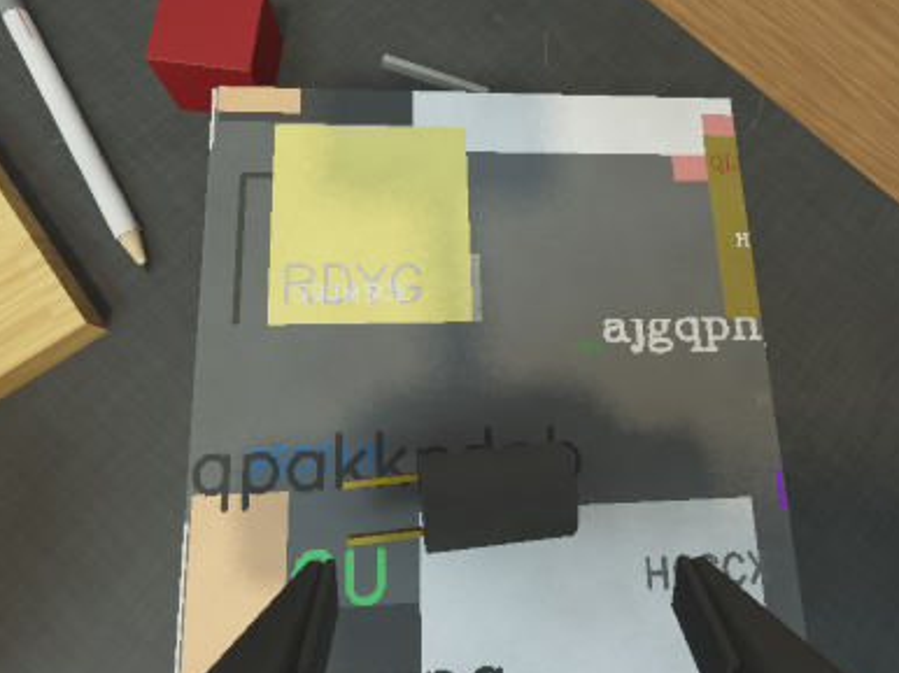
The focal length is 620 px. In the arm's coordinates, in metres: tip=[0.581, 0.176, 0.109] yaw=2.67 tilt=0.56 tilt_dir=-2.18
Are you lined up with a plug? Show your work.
Plug: at (487, 497)
Spot straight below the gripper: (478, 541)
Gap right in the picture: about 0.000 m
Gap up in the picture: about 0.013 m
Picture right, in the arm's axes = (cos(yaw), sin(yaw)) = (cos(2.67), sin(2.67)) = (-0.891, 0.454)
Picture up, in the arm's axes = (-sin(yaw), cos(yaw)) = (-0.454, -0.891)
Move = gap right * picture right + gap up * picture up = 0.000 * (-0.891, 0.454) + 0.013 * (-0.454, -0.891) = (-0.006, -0.012) m
Goal = tip + move = (0.581, 0.176) + (-0.006, -0.012) = (0.575, 0.164) m
Length of the move = sqrt((-0.006)^2 + (-0.012)^2) = 0.013 m
Lined up (within 0.02 m)? 0.013 < 0.02, so yes
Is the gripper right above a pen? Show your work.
Pen: at (71, 122)
Spot straight below the gripper: (478, 541)
Gap right in the picture: about -0.127 m
Gap up in the picture: about 0.126 m
Picture right, in the arm's axes = (cos(yaw), sin(yaw)) = (cos(2.67), sin(2.67)) = (-0.891, 0.454)
Picture up, in the arm's axes = (-sin(yaw), cos(yaw)) = (-0.454, -0.891)
Move = gap right * picture right + gap up * picture up = -0.127 * (-0.891, 0.454) + 0.126 * (-0.454, -0.891) = (0.056, -0.170) m
Goal = tip + move = (0.581, 0.176) + (0.056, -0.170) = (0.637, 0.006) m
Length of the move = sqrt(0.056^2 + (-0.170)^2) = 0.179 m
Lined up (within 0.02 m)? 0.179 >= 0.02, so no
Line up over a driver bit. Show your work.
Driver bit: at (432, 75)
Spot straight below the gripper: (478, 541)
Gap right in the picture: about -0.011 m
Gap up in the picture: about 0.152 m
Picture right, in the arm's axes = (cos(yaw), sin(yaw)) = (cos(2.67), sin(2.67)) = (-0.891, 0.454)
Picture up, in the arm's axes = (-sin(yaw), cos(yaw)) = (-0.454, -0.891)
Move = gap right * picture right + gap up * picture up = -0.011 * (-0.891, 0.454) + 0.152 * (-0.454, -0.891) = (-0.059, -0.140) m
Goal = tip + move = (0.581, 0.176) + (-0.059, -0.140) = (0.522, 0.036) m
Length of the move = sqrt((-0.059)^2 + (-0.140)^2) = 0.152 m
Lined up before moving (within 0.02 m)? 0.152 >= 0.02, so no
